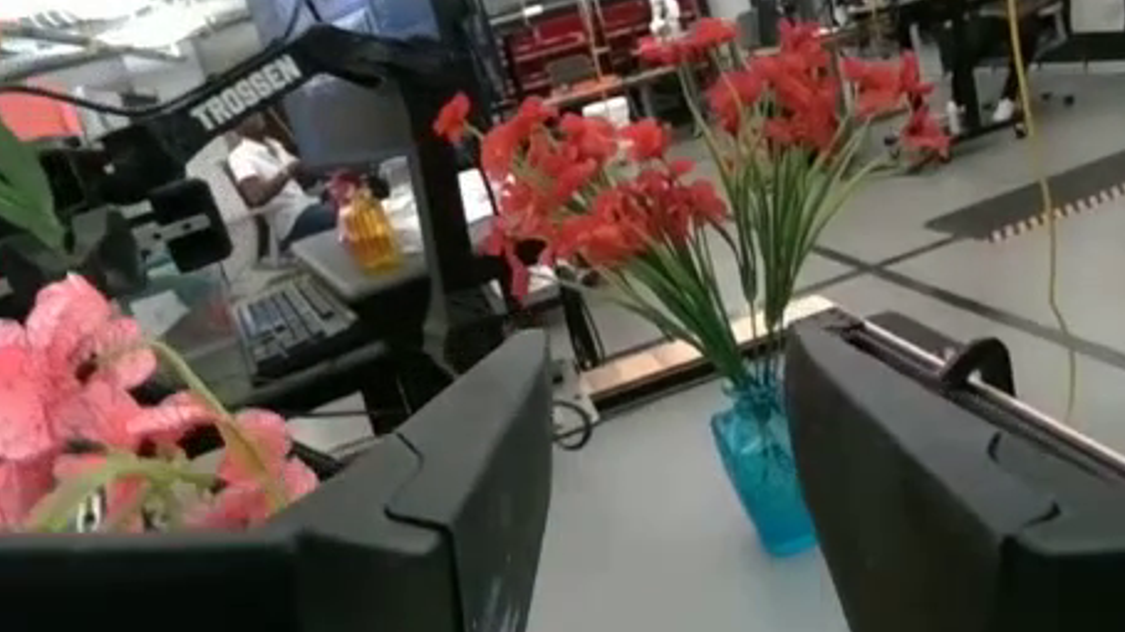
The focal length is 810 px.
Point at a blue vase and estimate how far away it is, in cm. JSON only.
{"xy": [749, 425], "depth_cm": 57.1}
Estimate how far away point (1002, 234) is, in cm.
404.8
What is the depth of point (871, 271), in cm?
407.8
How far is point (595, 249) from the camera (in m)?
0.51
